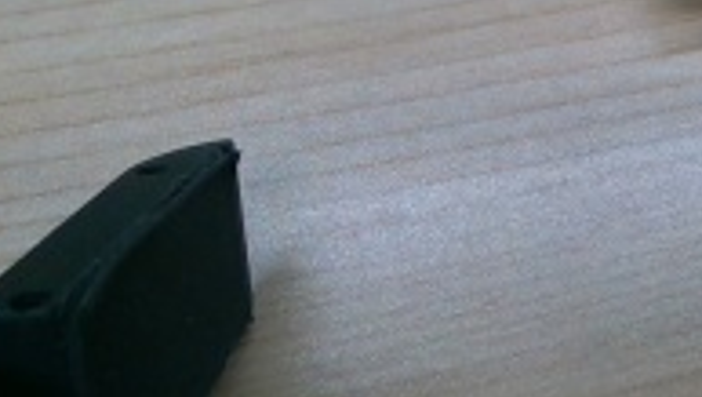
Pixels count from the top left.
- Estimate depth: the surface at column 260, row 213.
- approximately 4.5in
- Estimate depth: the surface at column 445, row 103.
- approximately 4.6in
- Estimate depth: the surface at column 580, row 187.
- approximately 4.2in
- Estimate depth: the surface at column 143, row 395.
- approximately 2.9in
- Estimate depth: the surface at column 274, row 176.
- approximately 4.5in
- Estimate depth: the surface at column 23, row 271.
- approximately 2.8in
